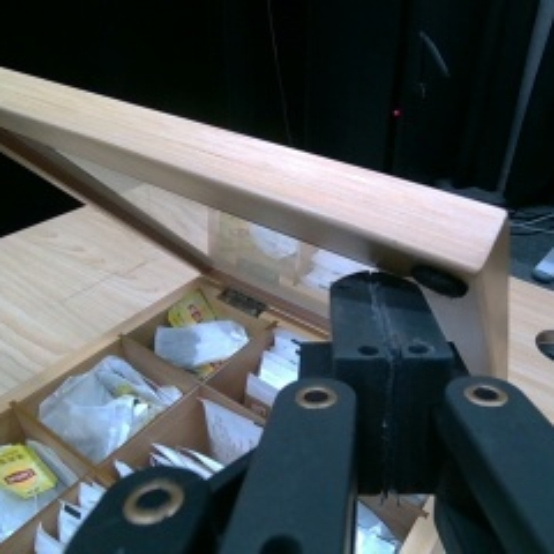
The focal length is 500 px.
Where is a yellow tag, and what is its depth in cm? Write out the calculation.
Pixel: (12, 467)
Endpoints: (1, 487), (33, 454)
Size in the image = √((33 - 1)² + (487 - 454)²) = 46 px
True size ≈ 2.1 cm
Depth = focal length × true size / size in the image = 500 × 2.1 / 46 = 22.8 cm
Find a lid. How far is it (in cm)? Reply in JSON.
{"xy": [432, 227], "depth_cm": 8.4}
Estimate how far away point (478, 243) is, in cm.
8.1
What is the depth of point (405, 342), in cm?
8.1
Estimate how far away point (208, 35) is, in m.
1.203
